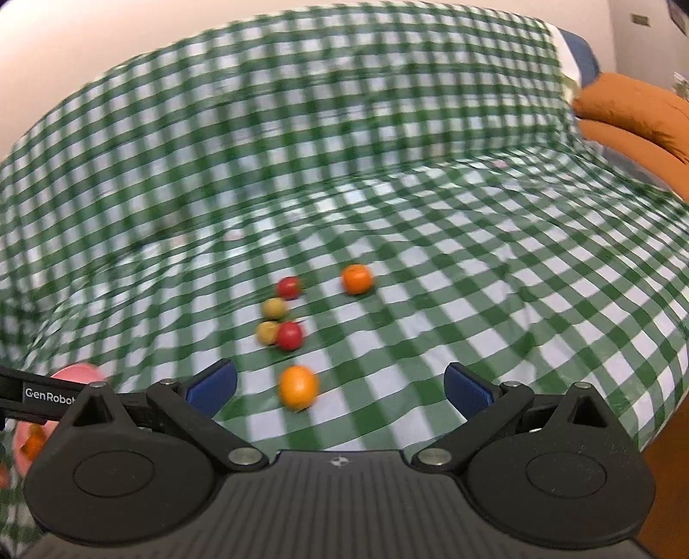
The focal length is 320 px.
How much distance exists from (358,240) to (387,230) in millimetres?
52

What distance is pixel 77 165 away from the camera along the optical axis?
47.5 centimetres

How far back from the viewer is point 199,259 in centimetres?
52.9

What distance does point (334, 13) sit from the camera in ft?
1.707

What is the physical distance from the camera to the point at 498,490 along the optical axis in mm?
43

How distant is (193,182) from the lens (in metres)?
0.568

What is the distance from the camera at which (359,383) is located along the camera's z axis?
0.979 ft

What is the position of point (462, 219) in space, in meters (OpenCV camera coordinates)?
(0.203, -0.115, 0.502)

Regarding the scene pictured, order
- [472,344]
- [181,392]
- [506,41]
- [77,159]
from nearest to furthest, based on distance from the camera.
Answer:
[181,392], [472,344], [77,159], [506,41]

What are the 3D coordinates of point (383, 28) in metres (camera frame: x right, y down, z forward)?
(0.099, -0.588, 0.550)

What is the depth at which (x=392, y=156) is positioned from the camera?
2.213 ft

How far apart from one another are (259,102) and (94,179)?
0.380 metres

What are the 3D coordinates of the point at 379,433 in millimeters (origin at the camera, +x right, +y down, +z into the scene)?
(33, 123, 252)

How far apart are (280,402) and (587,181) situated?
76.8 centimetres

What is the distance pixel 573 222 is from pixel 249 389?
558 millimetres

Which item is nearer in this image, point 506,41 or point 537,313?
point 537,313

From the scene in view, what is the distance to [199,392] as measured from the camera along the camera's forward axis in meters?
0.098

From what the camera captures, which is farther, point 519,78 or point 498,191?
point 519,78

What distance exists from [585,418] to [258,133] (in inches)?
26.12

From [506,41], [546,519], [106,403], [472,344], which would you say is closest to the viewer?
[546,519]

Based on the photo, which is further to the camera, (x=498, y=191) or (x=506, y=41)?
(x=506, y=41)

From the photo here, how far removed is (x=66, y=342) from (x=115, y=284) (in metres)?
0.160

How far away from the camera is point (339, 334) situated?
35.7 centimetres
